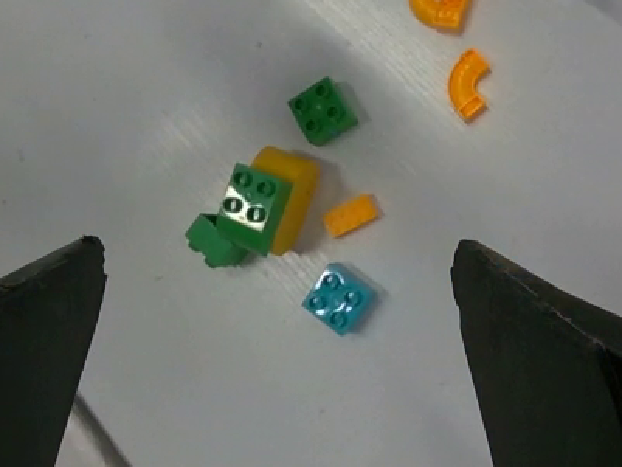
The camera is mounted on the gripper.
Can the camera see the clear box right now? no
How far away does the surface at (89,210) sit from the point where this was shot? about 46.0 cm
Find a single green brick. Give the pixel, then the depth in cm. (321,110), 37.6 cm
